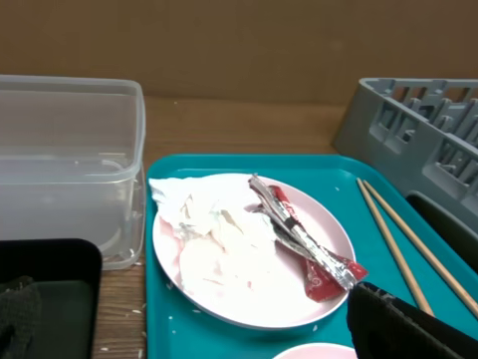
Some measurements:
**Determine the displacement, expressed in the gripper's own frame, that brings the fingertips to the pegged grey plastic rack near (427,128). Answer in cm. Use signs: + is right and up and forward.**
(26.0, -3.3, 27.7)

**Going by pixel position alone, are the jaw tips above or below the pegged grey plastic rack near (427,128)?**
Below

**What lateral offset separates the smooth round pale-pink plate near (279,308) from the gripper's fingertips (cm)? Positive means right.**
6.9

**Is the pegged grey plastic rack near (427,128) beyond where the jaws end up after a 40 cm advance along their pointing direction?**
No

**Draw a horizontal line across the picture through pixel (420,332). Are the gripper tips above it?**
Yes

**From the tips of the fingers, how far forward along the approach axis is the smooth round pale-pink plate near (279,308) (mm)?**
118

